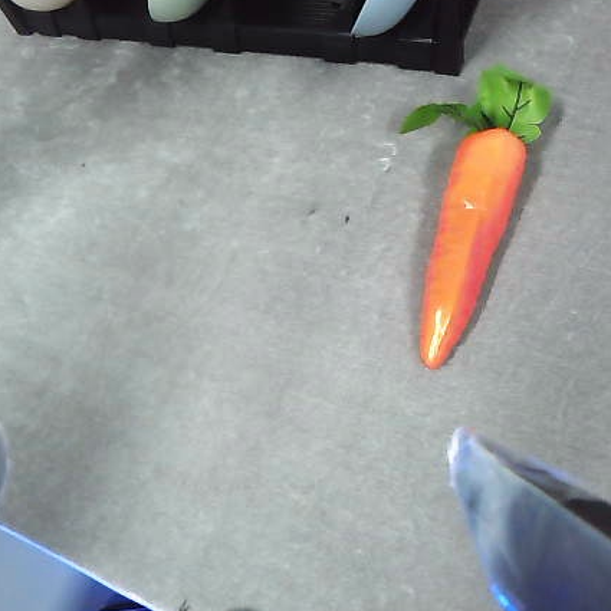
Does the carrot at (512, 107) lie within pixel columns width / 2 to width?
yes
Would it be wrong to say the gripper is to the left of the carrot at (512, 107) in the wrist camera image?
no
